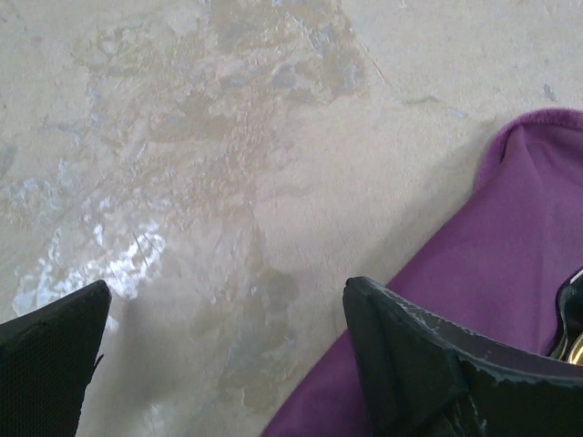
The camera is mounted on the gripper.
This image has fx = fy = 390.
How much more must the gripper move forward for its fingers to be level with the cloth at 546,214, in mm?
25 millimetres
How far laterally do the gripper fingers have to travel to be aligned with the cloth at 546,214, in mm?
125 millimetres to the right
